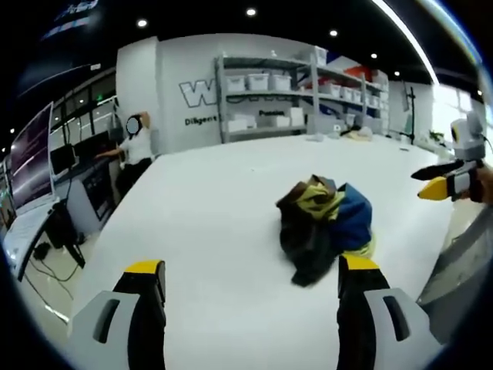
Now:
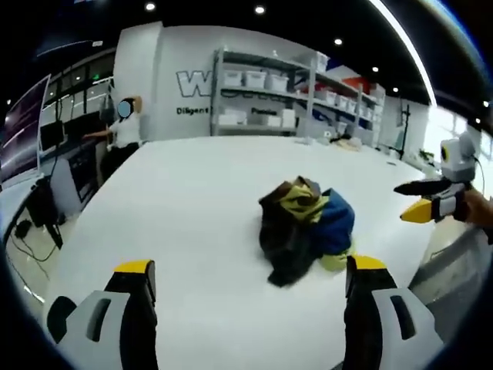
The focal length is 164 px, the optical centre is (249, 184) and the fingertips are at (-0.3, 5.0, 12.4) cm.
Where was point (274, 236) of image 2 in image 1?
[294, 236]
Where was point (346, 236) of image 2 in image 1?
[365, 230]
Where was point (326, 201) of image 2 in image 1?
[342, 197]
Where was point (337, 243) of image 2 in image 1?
[356, 238]
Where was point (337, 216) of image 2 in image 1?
[353, 211]
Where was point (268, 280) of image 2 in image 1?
[291, 280]
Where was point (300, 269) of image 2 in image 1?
[322, 267]
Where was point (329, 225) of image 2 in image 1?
[347, 221]
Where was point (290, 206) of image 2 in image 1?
[307, 206]
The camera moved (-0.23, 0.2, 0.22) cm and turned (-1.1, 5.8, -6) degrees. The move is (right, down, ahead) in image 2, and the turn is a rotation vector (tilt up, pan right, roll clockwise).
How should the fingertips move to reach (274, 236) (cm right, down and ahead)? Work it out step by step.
Same point in image 1: (294, 236)
Lens distortion: small
Without the rotation = (294, 236) rotated by (1.1, -5.8, 6) degrees = (271, 235)
Shift in x = 271 - 274 = -3 px, too small to triangulate
Depth by eye ≈ 23.2 cm
Right of the camera ≈ 3.6 cm
Down from the camera ≈ 7.7 cm
From the fingertips = (right, down, depth) - fingertips = (3.6, 7.7, 23.2) - (-0.3, 5.0, 12.4) = (3.9, 2.7, 10.8) cm
If I closed now, would that point be between the fingertips? no
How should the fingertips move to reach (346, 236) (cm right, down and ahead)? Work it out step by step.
Same point in image 1: (365, 230)
Lens distortion: too large to triangulate
Depth by eye ≈ 20.5 cm
Right of the camera ≈ 14.3 cm
Down from the camera ≈ 7.7 cm
From the fingertips = (right, down, depth) - fingertips = (14.3, 7.7, 20.5) - (-0.3, 5.0, 12.4) = (14.6, 2.7, 8.1) cm
If I closed now, would that point be between the fingertips? no
